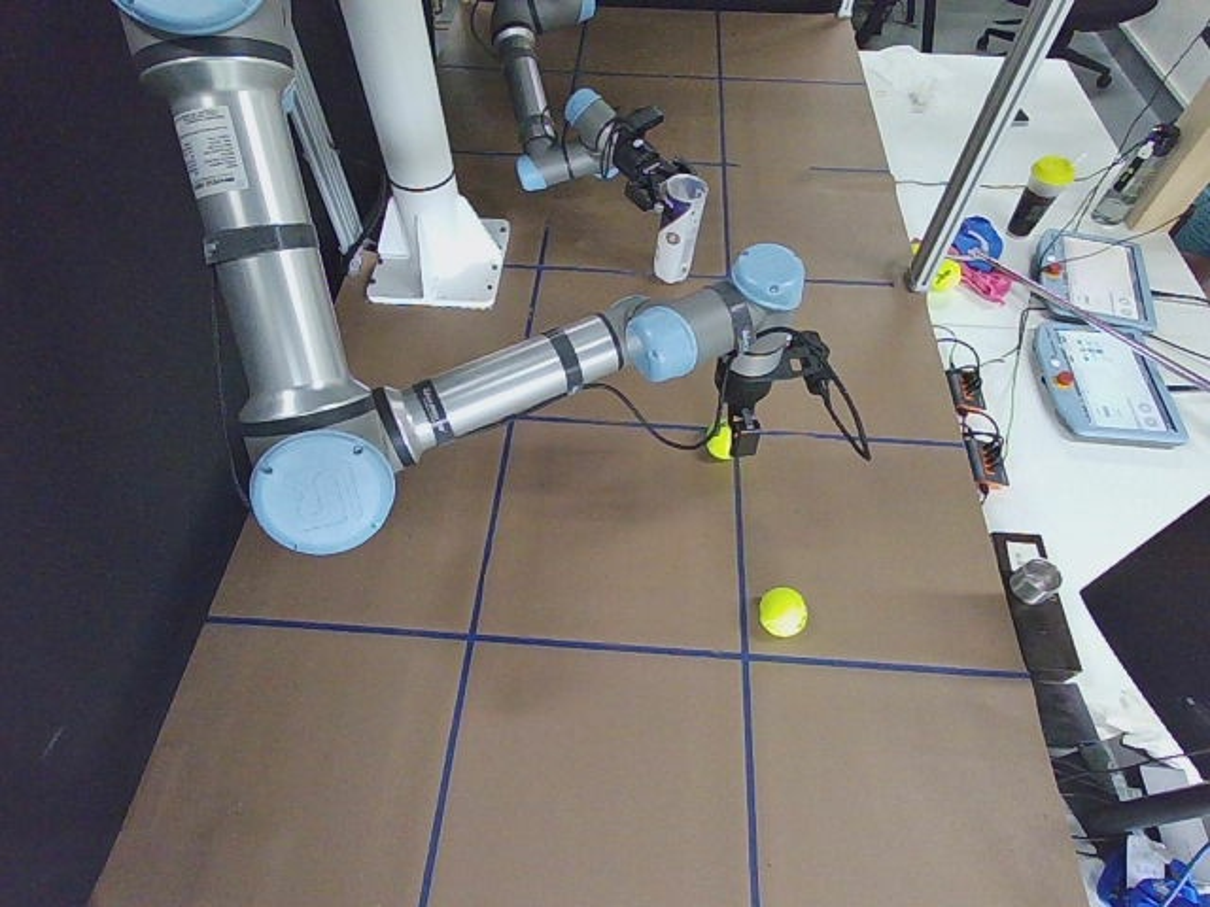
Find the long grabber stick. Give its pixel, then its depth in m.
(1116, 331), 1.469 m
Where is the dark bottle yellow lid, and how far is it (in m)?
(1048, 174), 1.562 m
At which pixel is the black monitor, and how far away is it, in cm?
(1150, 609), 89.5 cm
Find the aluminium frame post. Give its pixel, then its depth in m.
(1040, 33), 1.018 m
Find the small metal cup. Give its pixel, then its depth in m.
(1033, 581), 1.080 m
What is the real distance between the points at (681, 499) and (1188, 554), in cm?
65.1
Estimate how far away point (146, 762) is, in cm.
93.0
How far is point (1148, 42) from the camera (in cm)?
345.8
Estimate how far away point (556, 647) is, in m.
1.013
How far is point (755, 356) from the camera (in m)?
0.802
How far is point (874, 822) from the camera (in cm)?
88.4
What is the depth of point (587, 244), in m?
1.518
